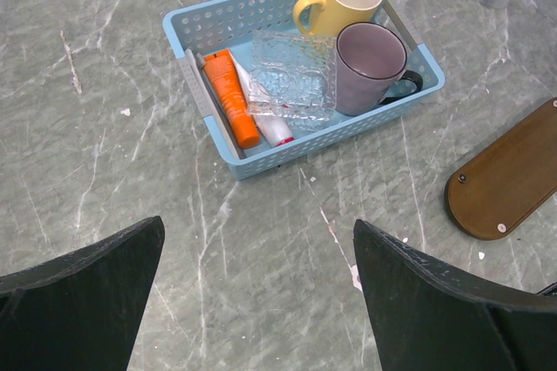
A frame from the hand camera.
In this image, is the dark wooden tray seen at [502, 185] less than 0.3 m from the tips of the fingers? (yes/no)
no

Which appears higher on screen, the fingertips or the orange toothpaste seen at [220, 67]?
The orange toothpaste seen at [220, 67] is higher in the camera image.

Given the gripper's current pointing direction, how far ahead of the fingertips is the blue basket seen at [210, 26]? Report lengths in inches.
14.0 in from the fingertips.

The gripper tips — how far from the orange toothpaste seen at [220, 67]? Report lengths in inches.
It measures 13.7 in.

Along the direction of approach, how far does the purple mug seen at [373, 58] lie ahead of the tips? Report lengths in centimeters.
Estimated 32.3 cm.

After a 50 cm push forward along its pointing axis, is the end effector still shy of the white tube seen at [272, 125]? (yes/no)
no

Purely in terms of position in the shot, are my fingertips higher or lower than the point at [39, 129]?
The fingertips are lower in the shot.

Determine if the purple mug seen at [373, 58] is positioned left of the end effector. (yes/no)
no

